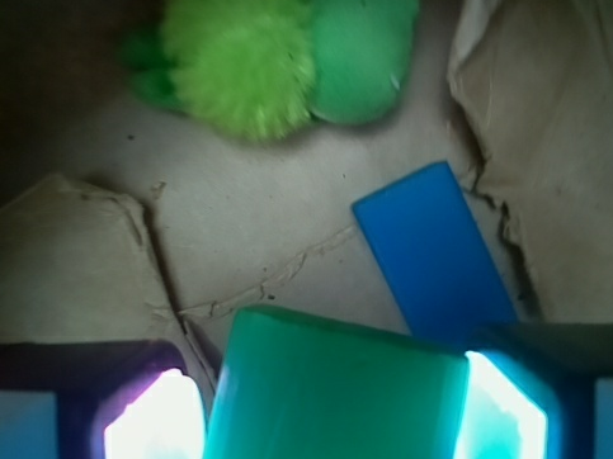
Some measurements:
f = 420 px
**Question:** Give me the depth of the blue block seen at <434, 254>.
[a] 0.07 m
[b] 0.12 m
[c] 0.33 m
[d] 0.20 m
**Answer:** b

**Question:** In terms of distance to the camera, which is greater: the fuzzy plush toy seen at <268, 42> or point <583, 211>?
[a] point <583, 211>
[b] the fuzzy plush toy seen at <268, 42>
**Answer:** a

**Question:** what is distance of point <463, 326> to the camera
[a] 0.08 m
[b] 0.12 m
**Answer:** b

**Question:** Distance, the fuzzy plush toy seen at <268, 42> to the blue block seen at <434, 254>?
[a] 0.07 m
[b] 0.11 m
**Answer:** a

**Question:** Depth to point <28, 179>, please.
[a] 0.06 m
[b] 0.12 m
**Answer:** b

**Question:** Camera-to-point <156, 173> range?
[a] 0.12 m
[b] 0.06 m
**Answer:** a

